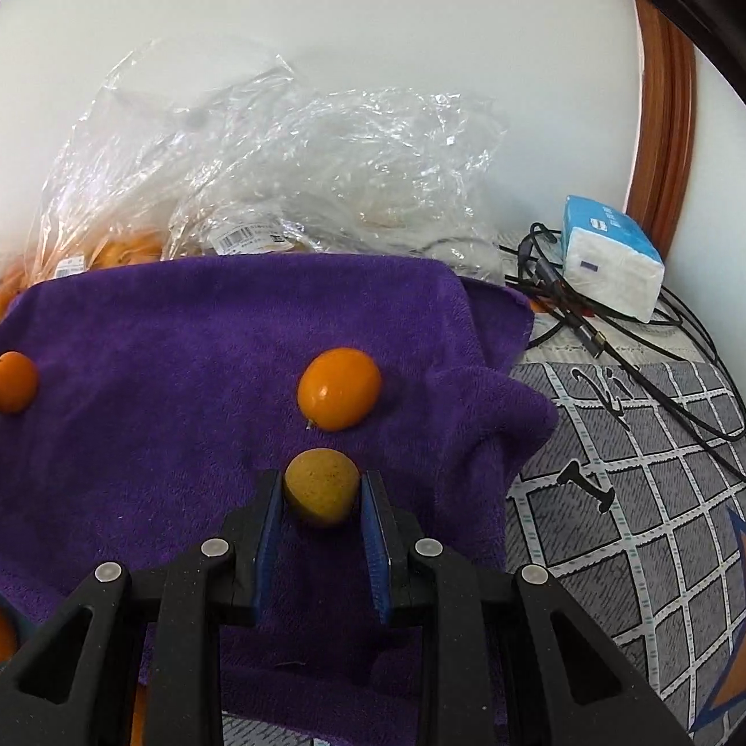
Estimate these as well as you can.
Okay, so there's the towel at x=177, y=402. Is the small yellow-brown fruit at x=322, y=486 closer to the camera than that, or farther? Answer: closer
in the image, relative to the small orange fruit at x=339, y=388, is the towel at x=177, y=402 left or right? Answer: left
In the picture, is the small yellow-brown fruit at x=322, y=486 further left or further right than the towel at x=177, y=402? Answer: right
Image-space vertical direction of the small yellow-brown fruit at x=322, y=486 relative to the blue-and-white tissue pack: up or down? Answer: down
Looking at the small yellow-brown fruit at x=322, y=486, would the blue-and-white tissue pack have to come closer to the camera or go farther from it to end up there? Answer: closer
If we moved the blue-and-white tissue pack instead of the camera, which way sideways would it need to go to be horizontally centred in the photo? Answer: left
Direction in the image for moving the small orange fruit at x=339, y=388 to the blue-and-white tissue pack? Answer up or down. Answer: up
